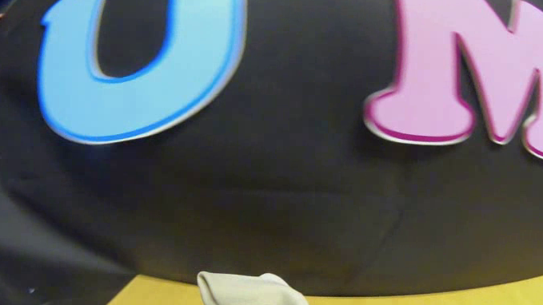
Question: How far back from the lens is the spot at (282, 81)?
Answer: 9.2 in

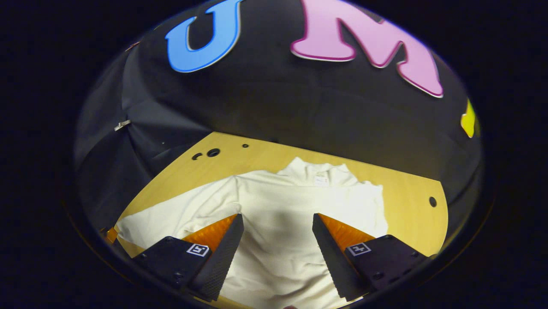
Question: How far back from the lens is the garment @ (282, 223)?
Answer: 10.0 in

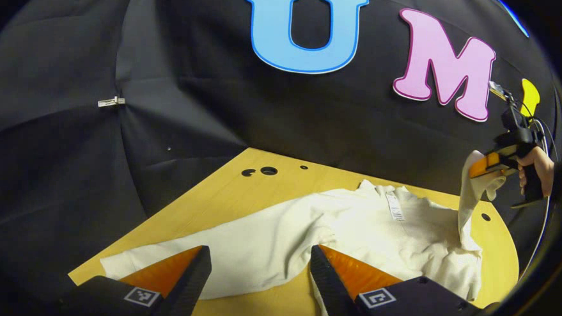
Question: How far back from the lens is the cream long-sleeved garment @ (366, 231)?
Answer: 16.5 in

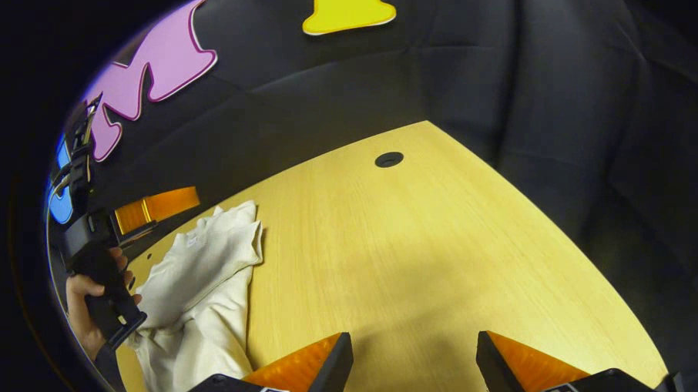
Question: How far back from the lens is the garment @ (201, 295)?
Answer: 12.5 in

